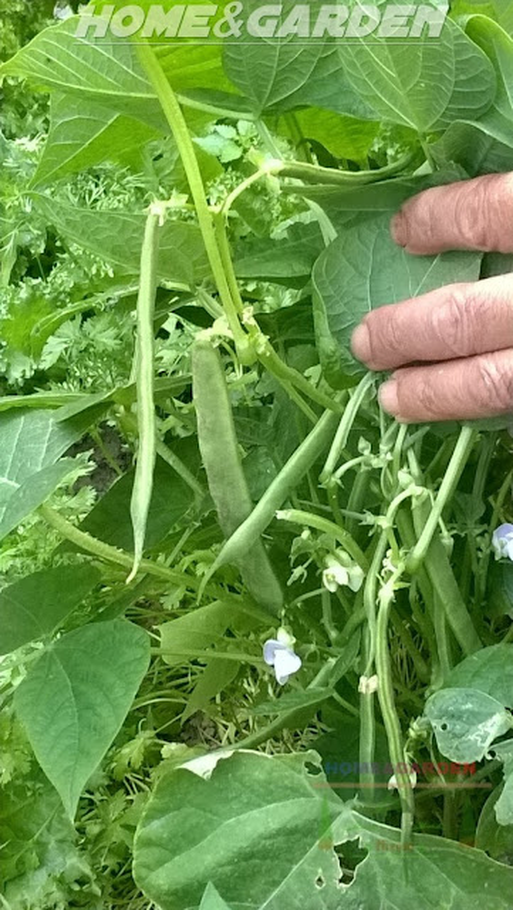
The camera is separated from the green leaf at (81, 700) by 0.486 m.
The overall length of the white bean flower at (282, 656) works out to 0.019 m.
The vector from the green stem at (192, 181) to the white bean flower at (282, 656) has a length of 0.171 m.
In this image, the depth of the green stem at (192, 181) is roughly 0.446 m.
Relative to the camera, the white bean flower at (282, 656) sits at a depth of 0.504 m.
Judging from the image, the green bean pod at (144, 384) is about 0.122 m long.
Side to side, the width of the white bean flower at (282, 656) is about 0.012 m.
